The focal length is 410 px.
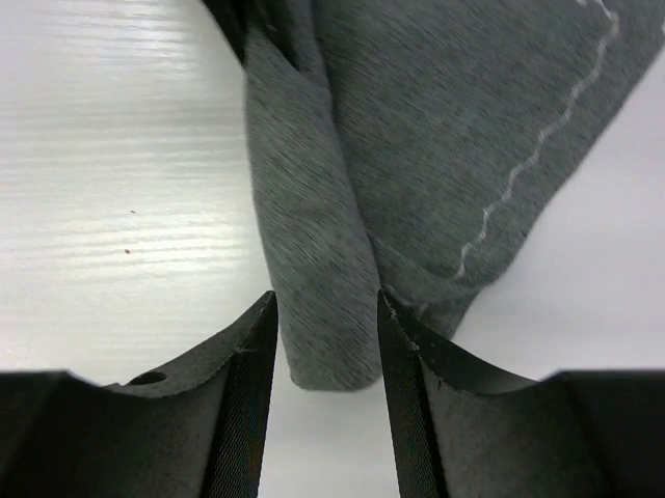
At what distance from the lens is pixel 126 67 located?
182 mm

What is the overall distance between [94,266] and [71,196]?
3.5 cm

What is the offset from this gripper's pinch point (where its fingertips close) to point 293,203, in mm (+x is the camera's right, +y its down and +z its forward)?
(-13, -39, 23)

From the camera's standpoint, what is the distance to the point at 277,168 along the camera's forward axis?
169mm

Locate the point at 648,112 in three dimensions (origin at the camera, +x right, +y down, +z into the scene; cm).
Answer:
(16.2, -6.9, 20.2)

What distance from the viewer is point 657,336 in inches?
8.86

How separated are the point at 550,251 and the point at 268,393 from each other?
169 mm

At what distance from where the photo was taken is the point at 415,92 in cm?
19.0

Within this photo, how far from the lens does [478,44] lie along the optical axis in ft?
0.613

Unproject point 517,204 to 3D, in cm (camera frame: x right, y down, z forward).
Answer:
(9.6, -2.2, 20.3)

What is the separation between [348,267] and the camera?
179mm

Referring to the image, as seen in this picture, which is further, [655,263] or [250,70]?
[655,263]

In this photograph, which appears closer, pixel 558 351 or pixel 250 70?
pixel 250 70

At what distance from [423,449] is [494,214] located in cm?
15.4

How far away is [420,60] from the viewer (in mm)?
186

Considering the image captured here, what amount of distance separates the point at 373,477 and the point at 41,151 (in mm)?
242

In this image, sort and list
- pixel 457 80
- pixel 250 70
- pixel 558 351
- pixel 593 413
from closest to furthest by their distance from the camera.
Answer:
pixel 593 413 → pixel 250 70 → pixel 457 80 → pixel 558 351

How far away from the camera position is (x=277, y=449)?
223mm

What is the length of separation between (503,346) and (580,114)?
12.6cm

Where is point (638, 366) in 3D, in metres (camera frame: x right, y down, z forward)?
(0.179, 0.069, 0.229)

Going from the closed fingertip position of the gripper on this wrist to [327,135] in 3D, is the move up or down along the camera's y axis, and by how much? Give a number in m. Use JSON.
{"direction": "up", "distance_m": 0.069}

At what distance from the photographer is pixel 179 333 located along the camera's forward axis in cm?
20.7

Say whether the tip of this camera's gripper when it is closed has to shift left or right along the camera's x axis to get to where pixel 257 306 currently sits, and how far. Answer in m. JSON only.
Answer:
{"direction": "left", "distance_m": 0.022}

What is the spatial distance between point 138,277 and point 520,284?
198 mm

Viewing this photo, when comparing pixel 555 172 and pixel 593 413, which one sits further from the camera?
pixel 555 172

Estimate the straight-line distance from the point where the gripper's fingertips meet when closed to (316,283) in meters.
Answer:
0.029

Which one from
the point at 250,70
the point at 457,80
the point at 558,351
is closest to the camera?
the point at 250,70
